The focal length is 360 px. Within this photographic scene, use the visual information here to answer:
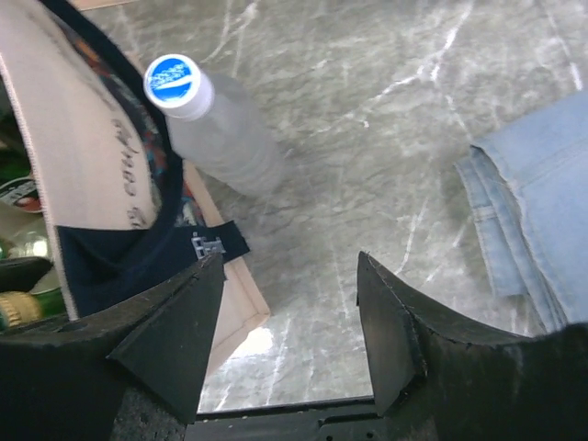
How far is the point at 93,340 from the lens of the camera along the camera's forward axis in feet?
0.20

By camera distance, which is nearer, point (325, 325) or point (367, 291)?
point (367, 291)

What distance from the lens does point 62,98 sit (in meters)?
0.17

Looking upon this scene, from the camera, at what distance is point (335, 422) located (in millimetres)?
363

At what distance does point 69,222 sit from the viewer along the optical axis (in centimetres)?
14.4

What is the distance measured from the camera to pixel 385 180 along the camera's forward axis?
0.38 m

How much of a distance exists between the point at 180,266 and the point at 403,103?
289 millimetres

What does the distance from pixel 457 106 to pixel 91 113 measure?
0.34m

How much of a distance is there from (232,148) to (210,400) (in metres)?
0.28

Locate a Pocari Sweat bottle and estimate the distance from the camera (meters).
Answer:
[179, 81], 0.187 meters

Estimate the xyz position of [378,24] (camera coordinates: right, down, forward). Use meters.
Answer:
(0.085, -0.213, 0.394)

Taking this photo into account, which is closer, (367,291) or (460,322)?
(460,322)

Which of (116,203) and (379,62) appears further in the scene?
(379,62)

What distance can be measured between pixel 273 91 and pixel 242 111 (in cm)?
18.5

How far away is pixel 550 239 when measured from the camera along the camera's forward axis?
1.076 ft

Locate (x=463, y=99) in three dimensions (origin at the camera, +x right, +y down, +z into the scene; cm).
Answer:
(17.2, -12.6, 37.9)

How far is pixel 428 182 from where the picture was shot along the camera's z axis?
14.80 inches

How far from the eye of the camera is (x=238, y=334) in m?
0.32
